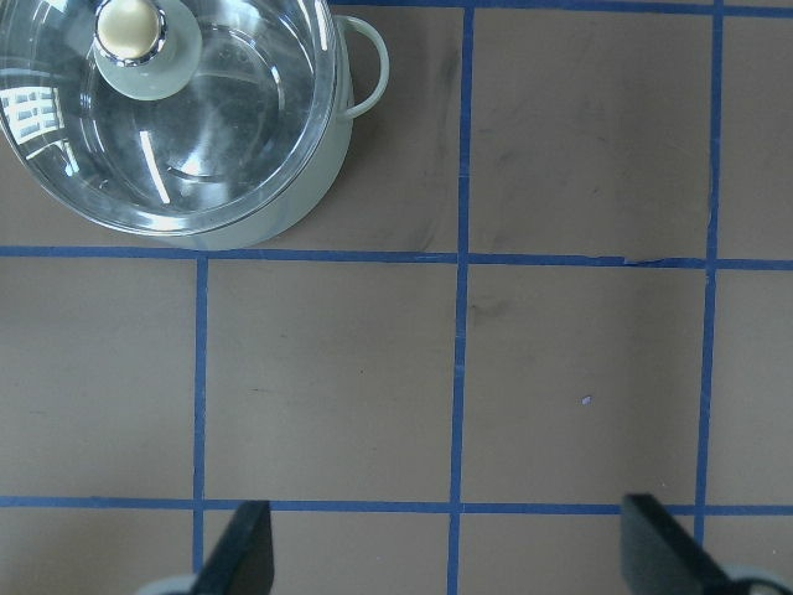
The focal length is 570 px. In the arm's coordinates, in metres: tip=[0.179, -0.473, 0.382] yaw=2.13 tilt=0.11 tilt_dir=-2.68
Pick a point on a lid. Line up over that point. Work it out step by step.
Lid: pixel (166, 124)
Spot straight below the gripper: (409, 365)
Offset right in the image ≈ -0.198 m
Offset up in the image ≈ 0.208 m
Image right, in the arm's axes = (cos(yaw), sin(yaw)) = (cos(2.13), sin(2.13)) = (-0.531, 0.848)
Image up, in the arm's axes = (-sin(yaw), cos(yaw)) = (-0.848, -0.531)
Move = offset right * image right + offset up * image up = -0.198 * (-0.531, 0.848) + 0.208 * (-0.848, -0.531) = (-0.071, -0.278) m
New position = tip + move = (0.179, -0.473) + (-0.071, -0.278) = (0.108, -0.751) m
Distance to move = sqrt((-0.071)^2 + (-0.278)^2) = 0.287 m
Lined up before moving (within 0.02 m)? 0.287 >= 0.02, so no
